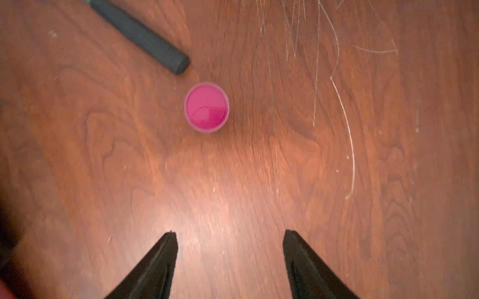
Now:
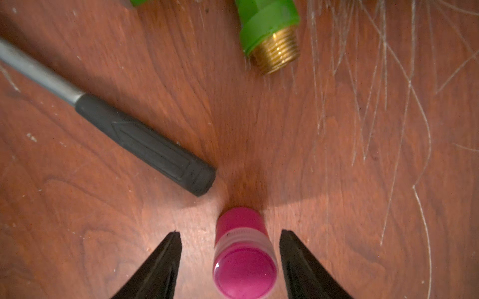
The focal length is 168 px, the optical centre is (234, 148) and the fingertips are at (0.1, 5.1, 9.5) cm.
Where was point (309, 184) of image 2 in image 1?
[258, 73]
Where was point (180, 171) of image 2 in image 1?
[162, 52]
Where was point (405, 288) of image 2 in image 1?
[336, 163]
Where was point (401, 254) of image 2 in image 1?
[329, 134]
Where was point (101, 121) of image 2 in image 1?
[107, 11]
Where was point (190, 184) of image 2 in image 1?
[169, 61]
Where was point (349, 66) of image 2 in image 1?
out of view
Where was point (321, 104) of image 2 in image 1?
[261, 13]
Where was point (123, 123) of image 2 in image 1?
[123, 16]
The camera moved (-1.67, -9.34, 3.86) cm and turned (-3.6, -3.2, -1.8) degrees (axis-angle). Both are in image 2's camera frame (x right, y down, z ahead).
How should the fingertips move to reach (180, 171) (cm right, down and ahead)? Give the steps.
Same point in image 1: (162, 52)
Lens distortion: small, but non-square pixels can throw off triangulation
Depth by eye ~ 9.4 cm
Right of the camera = (x - centre x) * depth / focal length = (180 - 234) * 9.4 / 168 = -3.0 cm
Down from the camera = (y - centre y) * depth / focal length = (171 - 148) * 9.4 / 168 = 1.3 cm
Offset = (right, down, depth) - fingertips = (-3.0, 1.3, 9.4) - (0.1, 5.1, 9.5) = (-3.1, -3.8, -0.1) cm
If I closed now, would that point be between the fingertips? no
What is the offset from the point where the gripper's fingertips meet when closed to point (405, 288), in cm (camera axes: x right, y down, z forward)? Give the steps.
Same point in image 1: (336, 163)
Lens distortion: small
With the camera's turn undone = (336, 163) rotated by (3.6, 3.2, 1.8) degrees = (348, 156)
Shift in y = 156 - 288 = -132 px
Pixels from centre = 156 - 148 = 8 px
Depth = (focal length * move down - pixels from centre * move ahead) / shift = (168 * (-9.34) - 8 * 3.86) / (-132) = (-1569.12 - 30.88) / (-132) = -1600 / (-132) = 12.1 cm
Right of the camera ~ 12.4 cm
Down from the camera ~ 9.4 cm
Offset = (right, down, depth) - fingertips = (12.4, 9.4, 12.1) - (0.1, 5.1, 9.5) = (12.3, 4.3, 2.6) cm
If I closed now, would that point be between the fingertips? no
